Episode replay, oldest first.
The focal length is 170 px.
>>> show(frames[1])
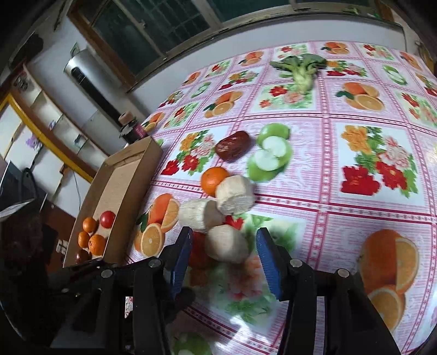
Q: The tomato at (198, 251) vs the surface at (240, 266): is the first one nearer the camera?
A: no
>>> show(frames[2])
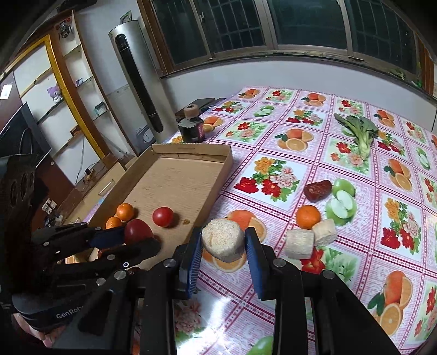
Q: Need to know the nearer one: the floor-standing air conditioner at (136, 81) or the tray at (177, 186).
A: the tray
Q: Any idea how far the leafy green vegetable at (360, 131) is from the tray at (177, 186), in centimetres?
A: approximately 40.1 cm
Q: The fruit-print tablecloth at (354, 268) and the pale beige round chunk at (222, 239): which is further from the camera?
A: the fruit-print tablecloth
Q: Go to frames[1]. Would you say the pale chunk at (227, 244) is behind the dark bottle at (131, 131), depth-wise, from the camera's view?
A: no
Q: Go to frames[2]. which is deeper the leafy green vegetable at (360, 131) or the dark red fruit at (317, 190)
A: the leafy green vegetable
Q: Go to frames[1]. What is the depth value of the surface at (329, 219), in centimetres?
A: approximately 11.3 cm
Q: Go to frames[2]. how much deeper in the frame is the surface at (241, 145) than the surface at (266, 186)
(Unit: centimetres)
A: approximately 9.0 cm
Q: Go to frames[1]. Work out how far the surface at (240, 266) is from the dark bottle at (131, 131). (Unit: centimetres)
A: approximately 37.3 cm
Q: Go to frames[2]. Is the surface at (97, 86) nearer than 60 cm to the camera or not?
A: no
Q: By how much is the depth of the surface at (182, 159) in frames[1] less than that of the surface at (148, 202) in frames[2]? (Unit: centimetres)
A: 3.8 cm
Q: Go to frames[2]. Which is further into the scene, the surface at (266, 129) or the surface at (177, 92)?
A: the surface at (177, 92)
